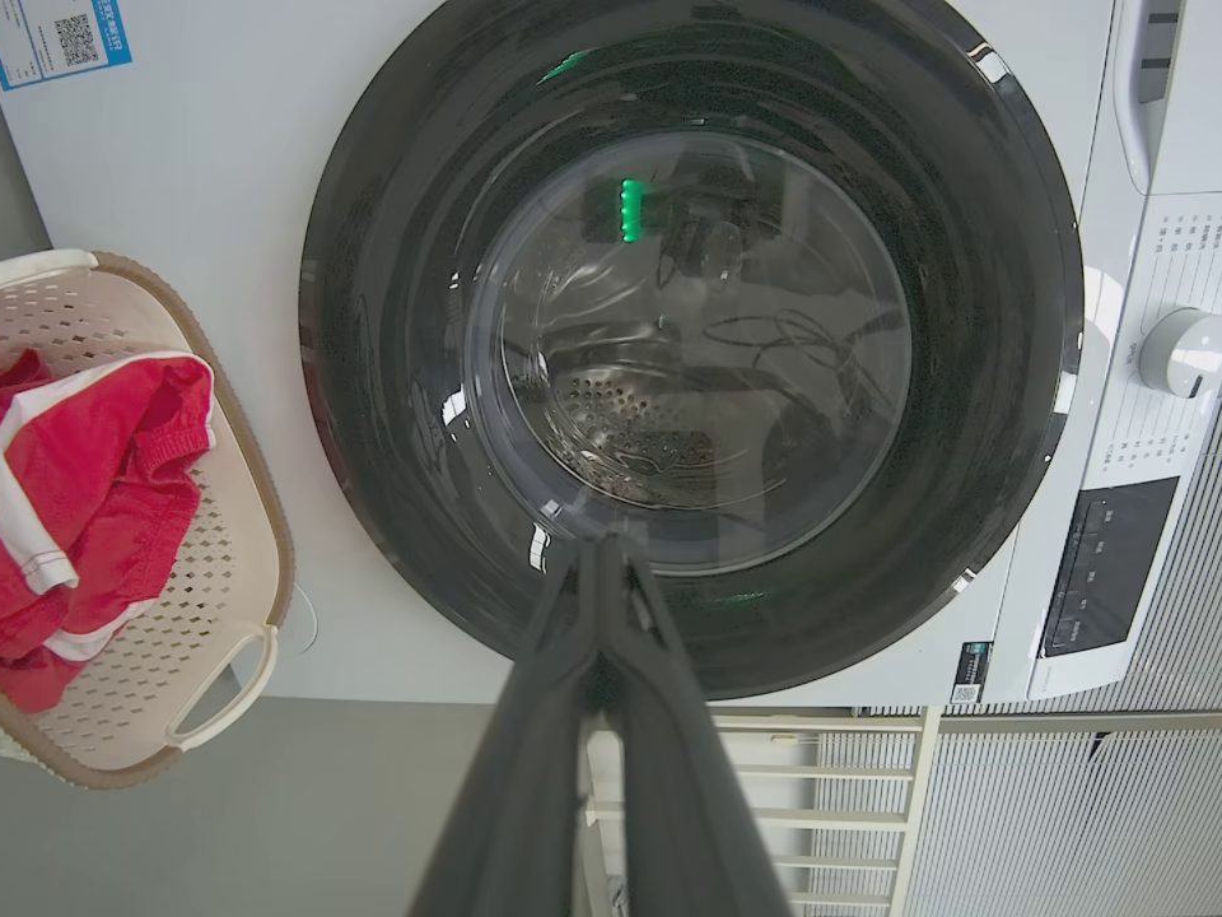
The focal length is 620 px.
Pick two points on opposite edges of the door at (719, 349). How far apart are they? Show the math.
Physical size: about 50.1 cm
Endpoints: (301, 349), (1078, 349)
Size in the image = 1078 - 301 = 777 px
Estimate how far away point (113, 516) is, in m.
0.371
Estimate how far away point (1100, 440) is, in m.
0.447
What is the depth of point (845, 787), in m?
1.568
